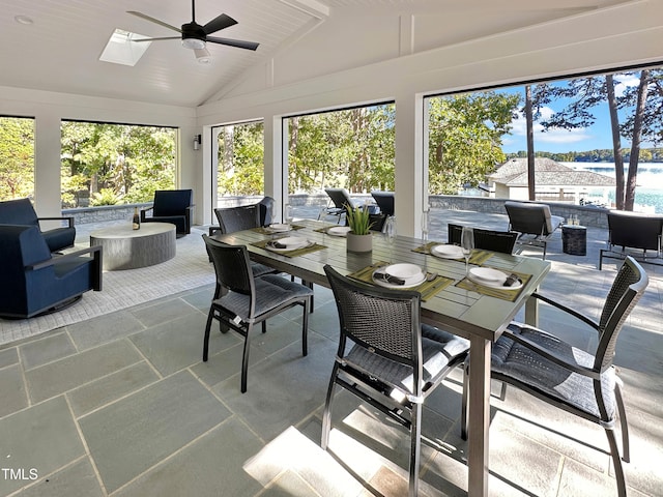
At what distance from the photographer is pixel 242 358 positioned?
233cm

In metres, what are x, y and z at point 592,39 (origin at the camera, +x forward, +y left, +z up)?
(3.27, -2.39, 1.91)

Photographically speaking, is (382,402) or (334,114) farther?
(334,114)

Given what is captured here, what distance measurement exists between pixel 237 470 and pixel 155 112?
7741 mm

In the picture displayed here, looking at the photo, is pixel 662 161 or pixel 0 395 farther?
pixel 662 161

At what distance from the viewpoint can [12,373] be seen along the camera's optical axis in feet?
7.73

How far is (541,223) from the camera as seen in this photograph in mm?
5457

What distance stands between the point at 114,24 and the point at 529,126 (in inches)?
337

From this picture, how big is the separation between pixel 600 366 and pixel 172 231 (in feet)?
16.8

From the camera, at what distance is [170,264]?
4977mm

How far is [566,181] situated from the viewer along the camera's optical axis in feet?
29.1

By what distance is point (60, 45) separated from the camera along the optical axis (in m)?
5.05

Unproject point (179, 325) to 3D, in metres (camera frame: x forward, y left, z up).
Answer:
(3.08, 1.31, -0.67)

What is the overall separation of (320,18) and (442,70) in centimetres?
201

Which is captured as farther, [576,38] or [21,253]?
[576,38]

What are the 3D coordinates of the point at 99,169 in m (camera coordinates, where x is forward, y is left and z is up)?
(8.80, 5.70, 1.95)

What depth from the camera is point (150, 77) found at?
20.9 feet

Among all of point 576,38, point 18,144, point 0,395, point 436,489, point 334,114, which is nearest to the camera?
point 436,489

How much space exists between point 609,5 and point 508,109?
6.08m

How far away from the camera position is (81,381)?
227 cm

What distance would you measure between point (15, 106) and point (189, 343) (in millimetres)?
5995

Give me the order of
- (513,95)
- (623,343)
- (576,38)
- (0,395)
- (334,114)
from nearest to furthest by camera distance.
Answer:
1. (0,395)
2. (623,343)
3. (576,38)
4. (513,95)
5. (334,114)

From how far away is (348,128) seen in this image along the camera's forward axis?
10523 millimetres
